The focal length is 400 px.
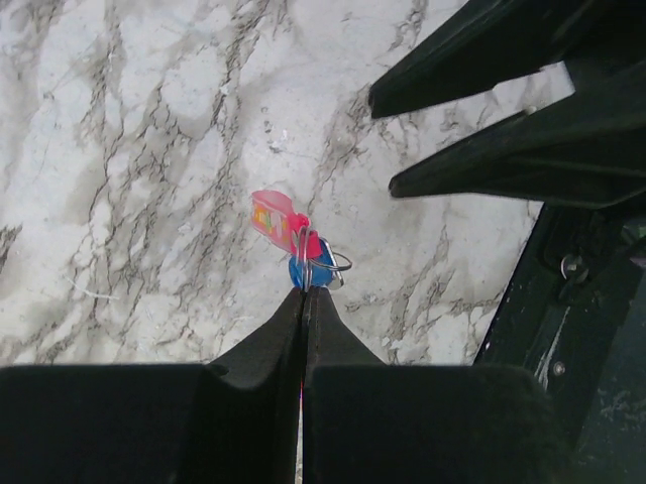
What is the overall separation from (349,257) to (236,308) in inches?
4.05

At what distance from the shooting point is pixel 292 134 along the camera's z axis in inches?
13.46

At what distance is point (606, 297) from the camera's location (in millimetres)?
389

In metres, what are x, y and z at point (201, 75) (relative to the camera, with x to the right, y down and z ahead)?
(-0.105, -0.145, 0.331)

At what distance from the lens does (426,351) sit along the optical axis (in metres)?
0.347

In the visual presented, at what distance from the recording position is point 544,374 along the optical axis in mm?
367

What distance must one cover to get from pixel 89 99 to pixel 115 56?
0.136 feet

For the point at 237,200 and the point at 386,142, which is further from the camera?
the point at 386,142

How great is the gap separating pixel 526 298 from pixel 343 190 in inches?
7.97

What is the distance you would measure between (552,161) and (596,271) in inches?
13.11

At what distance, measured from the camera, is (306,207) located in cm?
33.8

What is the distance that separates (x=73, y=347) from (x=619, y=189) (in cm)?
33.9

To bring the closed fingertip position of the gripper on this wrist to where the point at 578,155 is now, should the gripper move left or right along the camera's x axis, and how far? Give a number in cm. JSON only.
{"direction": "right", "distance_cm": 8.0}

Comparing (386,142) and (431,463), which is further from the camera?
(386,142)

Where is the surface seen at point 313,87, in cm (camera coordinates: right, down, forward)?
(-1.2, -14.2, 35.1)

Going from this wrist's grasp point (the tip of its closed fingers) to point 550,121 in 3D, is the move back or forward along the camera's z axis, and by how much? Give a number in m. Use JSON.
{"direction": "back", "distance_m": 0.047}

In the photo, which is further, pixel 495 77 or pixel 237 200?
pixel 237 200

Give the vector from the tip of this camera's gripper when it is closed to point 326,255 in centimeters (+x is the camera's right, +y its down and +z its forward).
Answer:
(0.7, -1.5, 1.1)

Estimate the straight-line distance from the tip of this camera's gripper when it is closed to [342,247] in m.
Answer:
0.194

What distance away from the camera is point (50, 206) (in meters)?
0.296

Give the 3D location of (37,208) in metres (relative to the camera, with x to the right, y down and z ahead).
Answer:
(-0.217, -0.029, 0.294)

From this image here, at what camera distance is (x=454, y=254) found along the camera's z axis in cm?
36.3

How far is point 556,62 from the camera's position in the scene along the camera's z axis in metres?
0.146

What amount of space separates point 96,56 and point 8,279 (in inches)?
7.29

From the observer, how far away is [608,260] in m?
0.387

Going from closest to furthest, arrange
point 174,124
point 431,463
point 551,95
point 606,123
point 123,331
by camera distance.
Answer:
point 431,463, point 606,123, point 123,331, point 174,124, point 551,95

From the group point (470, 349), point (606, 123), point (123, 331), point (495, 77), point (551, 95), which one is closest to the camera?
point (606, 123)
